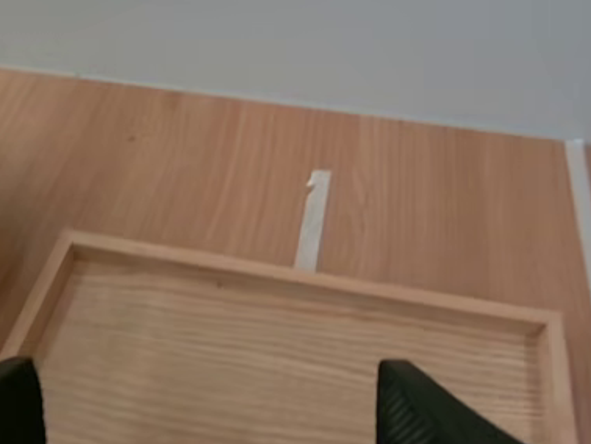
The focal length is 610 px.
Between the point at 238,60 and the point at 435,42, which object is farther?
the point at 238,60

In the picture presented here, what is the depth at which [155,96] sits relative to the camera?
0.423m

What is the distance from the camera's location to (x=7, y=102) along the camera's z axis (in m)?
0.414

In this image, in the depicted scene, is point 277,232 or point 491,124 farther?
point 491,124

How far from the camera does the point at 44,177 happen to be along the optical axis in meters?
0.373

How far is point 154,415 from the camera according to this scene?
27.7 cm

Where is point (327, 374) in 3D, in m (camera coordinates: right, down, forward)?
(0.015, 0.074, 0.293)

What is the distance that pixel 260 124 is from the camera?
16.13 inches

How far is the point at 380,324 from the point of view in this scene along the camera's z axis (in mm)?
310

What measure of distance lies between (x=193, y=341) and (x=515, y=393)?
0.158 m

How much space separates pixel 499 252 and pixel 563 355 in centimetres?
7.9

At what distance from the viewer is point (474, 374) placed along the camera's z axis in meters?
0.296

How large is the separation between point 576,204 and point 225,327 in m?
0.229

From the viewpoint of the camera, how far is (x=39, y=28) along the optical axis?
15.94 inches

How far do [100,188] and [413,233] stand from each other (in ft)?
0.628

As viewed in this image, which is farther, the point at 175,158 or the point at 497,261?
the point at 175,158

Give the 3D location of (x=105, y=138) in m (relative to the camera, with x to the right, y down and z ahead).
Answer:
(-0.126, -0.055, 0.397)
